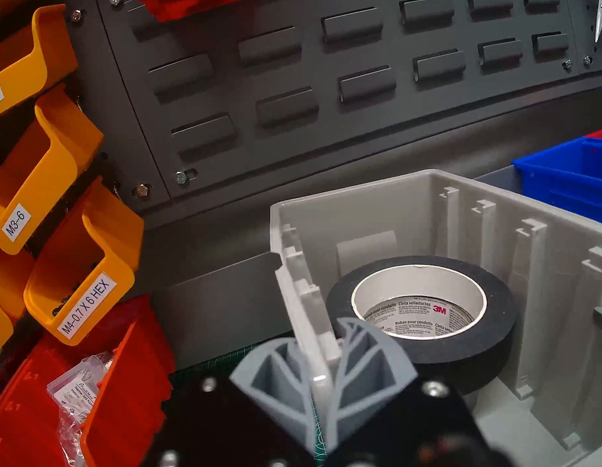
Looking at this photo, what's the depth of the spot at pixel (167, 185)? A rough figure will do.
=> about 11 inches
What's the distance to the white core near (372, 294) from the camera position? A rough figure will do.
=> about 8 inches
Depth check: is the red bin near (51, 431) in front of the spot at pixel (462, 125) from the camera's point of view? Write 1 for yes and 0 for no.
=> 1
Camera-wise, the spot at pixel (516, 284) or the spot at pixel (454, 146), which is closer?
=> the spot at pixel (516, 284)
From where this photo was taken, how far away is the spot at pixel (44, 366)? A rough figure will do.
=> about 9 inches
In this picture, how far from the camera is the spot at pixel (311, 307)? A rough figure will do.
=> about 5 inches
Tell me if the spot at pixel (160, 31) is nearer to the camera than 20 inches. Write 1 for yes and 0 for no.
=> 1
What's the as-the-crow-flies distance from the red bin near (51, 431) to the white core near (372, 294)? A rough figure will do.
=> about 10 inches
